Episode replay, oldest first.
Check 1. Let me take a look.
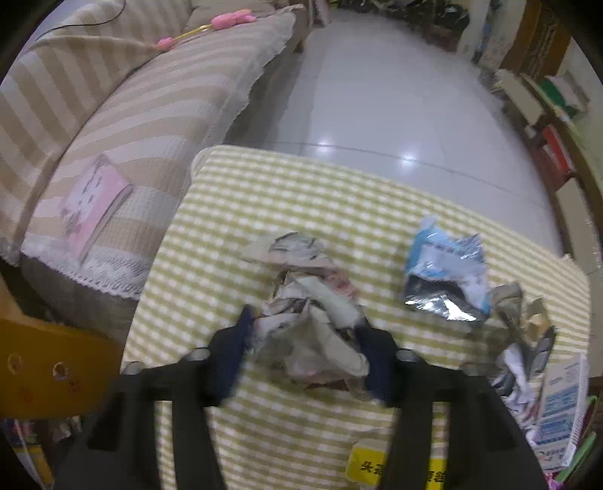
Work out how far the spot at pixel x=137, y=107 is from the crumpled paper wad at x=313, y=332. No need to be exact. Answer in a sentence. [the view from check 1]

The distance of the spot at pixel x=137, y=107 from the crumpled paper wad at x=313, y=332 is about 57 centimetres.

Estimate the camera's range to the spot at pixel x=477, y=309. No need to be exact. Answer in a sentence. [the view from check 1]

The depth at the spot at pixel x=477, y=309 is 10 centimetres.

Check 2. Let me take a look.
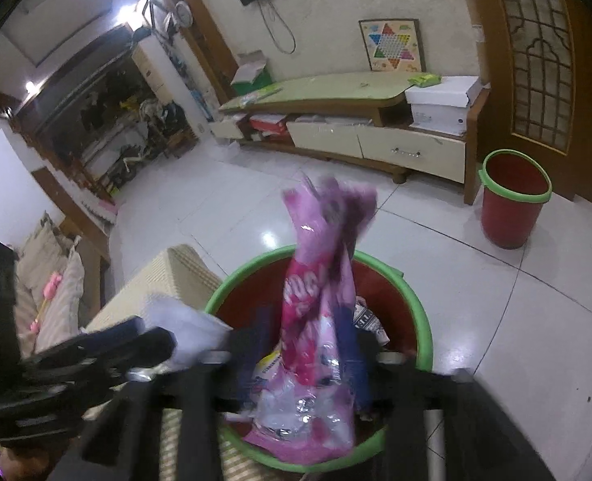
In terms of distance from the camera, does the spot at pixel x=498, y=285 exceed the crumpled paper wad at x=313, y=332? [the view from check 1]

yes

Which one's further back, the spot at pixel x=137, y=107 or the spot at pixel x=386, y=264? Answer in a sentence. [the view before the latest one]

Of the spot at pixel x=137, y=107 and the spot at pixel x=386, y=264, the one with the larger depth is the spot at pixel x=137, y=107.

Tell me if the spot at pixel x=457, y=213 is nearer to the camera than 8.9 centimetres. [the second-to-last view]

no

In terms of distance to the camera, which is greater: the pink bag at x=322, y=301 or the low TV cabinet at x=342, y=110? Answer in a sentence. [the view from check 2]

Of the pair the pink bag at x=322, y=301 and the low TV cabinet at x=342, y=110, the one farther out is the low TV cabinet.

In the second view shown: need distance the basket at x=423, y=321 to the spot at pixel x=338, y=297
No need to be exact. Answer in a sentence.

The vector from the basket at x=423, y=321 to the spot at pixel x=338, y=297 has a length of 12 centimetres.

